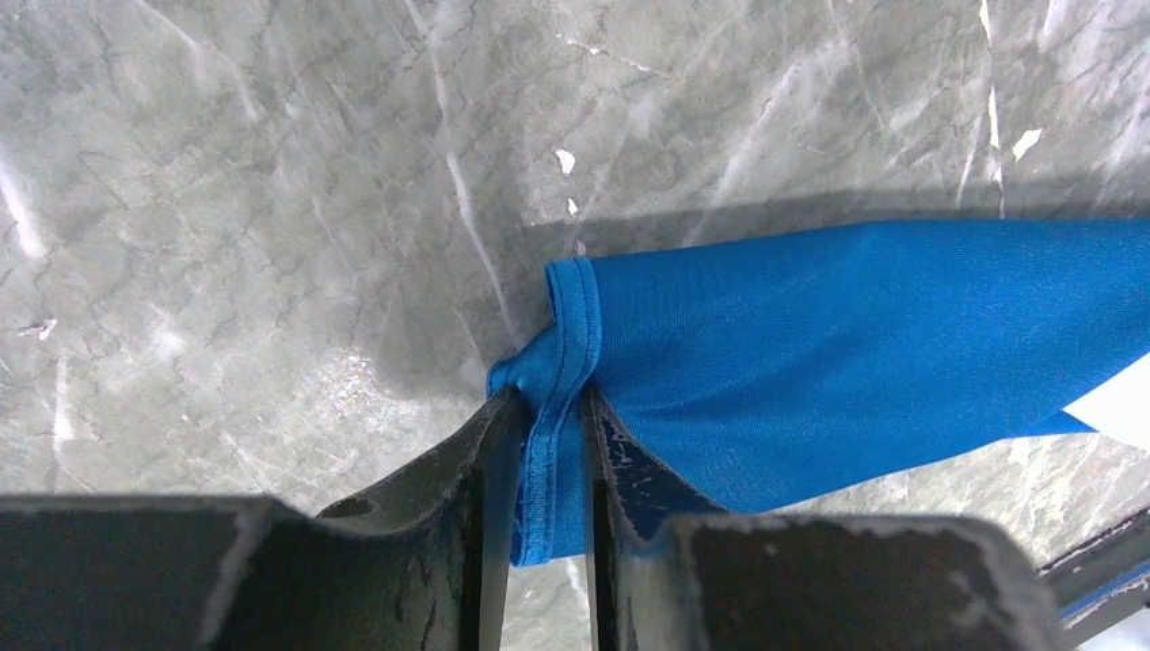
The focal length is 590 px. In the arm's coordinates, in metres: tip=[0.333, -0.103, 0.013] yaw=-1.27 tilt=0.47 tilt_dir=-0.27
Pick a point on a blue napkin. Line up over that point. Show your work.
Blue napkin: pixel (808, 360)
Spot straight below the gripper: (549, 397)
Error right in the picture ~ 0.066 m
Error up in the picture ~ 0.008 m
Picture right, in the arm's axes = (cos(yaw), sin(yaw)) = (cos(-1.27), sin(-1.27)) = (0.296, -0.955)
Picture up, in the arm's axes = (-sin(yaw), cos(yaw)) = (0.955, 0.296)
Move = error right * picture right + error up * picture up = 0.066 * (0.296, -0.955) + 0.008 * (0.955, 0.296) = (0.027, -0.061) m
Target = tip + move = (0.333, -0.103) + (0.027, -0.061) = (0.360, -0.164) m
Distance to move = sqrt(0.027**2 + (-0.061)**2) = 0.067 m
Already lined up (within 0.02 m)? 0.067 >= 0.02, so no
